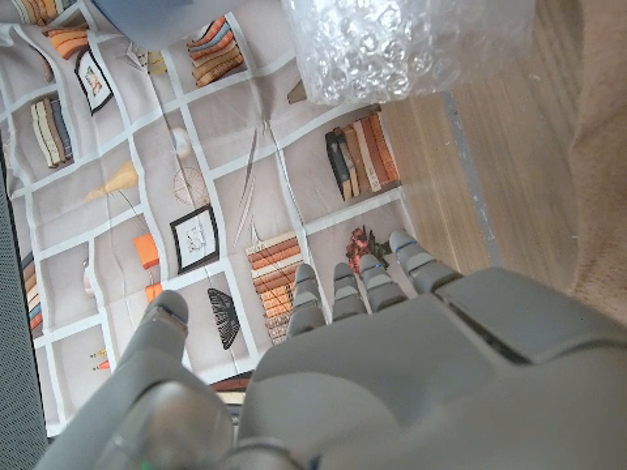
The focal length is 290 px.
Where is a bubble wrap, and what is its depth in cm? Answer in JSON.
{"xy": [385, 50], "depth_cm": 12.4}
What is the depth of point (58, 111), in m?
0.693
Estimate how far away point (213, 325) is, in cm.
57.9
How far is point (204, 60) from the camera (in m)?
0.603
